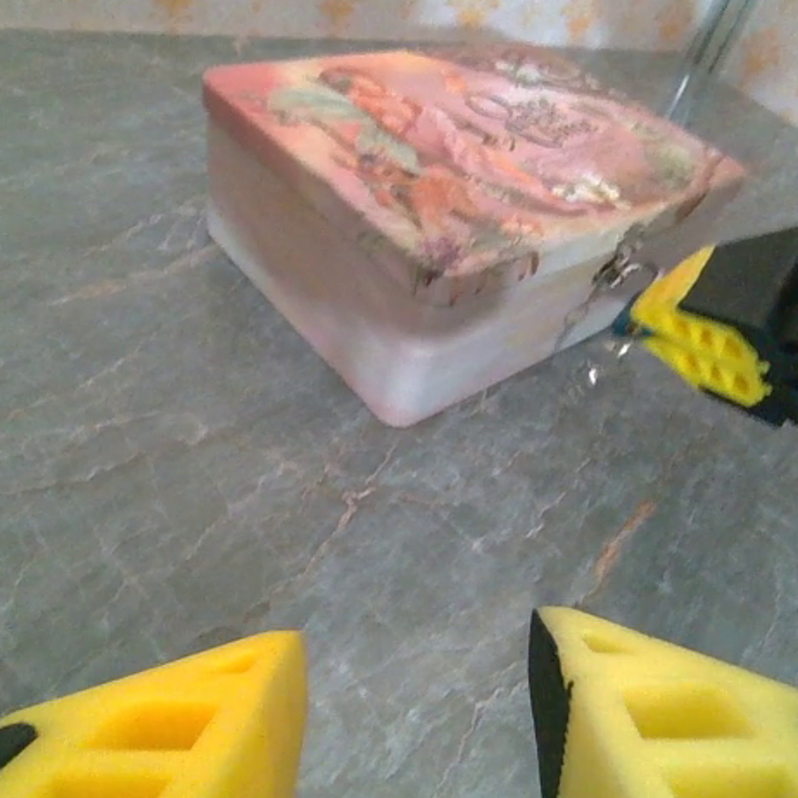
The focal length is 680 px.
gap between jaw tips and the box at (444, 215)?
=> 0.206 metres
